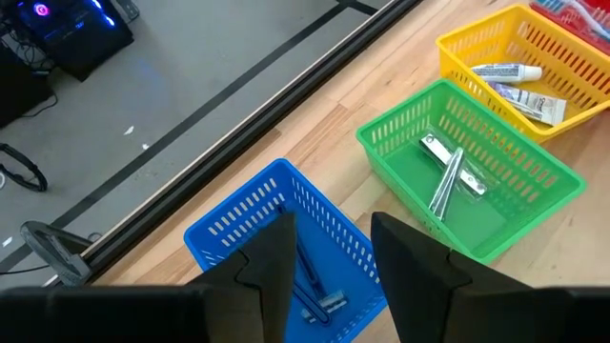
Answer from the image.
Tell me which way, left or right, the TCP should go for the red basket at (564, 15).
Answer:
right
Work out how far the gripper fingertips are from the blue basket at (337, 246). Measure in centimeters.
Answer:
approximately 18.7 cm
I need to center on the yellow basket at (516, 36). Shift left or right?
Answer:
right
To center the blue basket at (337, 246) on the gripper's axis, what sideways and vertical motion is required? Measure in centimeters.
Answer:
right 1.8 cm / down 10.7 cm
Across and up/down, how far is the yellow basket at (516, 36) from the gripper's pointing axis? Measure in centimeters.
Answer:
right 23.2 cm / up 8.5 cm
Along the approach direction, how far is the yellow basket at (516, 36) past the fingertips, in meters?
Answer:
approximately 0.294 m
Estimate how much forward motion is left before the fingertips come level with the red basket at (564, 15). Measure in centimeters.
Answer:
approximately 26.6 cm
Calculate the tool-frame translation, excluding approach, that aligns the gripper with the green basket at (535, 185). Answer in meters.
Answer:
right 0.188 m / down 0.045 m
